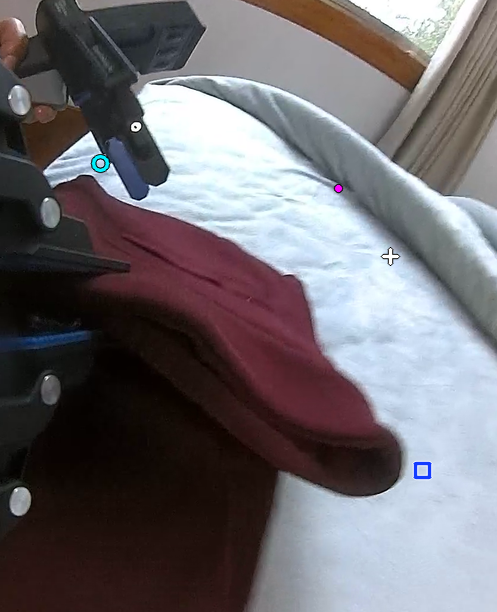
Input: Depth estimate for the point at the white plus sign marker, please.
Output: Roughly 66.8 centimetres
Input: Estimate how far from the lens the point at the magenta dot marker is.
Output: Roughly 74.2 centimetres
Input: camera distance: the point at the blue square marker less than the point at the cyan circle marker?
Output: Yes
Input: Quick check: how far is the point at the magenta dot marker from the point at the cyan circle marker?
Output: Roughly 50.5 centimetres
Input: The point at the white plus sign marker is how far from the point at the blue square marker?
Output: Roughly 43.4 centimetres
